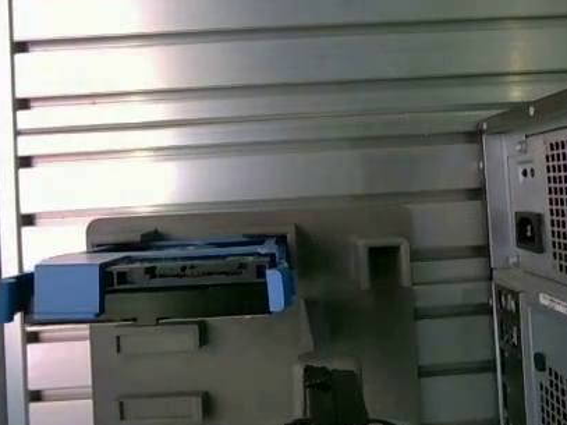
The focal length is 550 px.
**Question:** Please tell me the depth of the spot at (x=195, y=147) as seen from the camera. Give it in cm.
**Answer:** I'd say 37.9 centimeters.

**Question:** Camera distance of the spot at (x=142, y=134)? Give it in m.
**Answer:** Its depth is about 0.379 meters.

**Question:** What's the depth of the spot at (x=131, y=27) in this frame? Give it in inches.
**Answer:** Looks like 14.8 inches.

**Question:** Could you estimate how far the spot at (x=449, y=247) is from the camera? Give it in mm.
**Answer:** The spot at (x=449, y=247) sits about 381 millimeters away.

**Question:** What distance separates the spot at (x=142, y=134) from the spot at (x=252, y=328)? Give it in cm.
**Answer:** roughly 15.1 centimeters

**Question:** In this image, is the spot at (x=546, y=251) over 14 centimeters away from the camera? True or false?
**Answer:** true

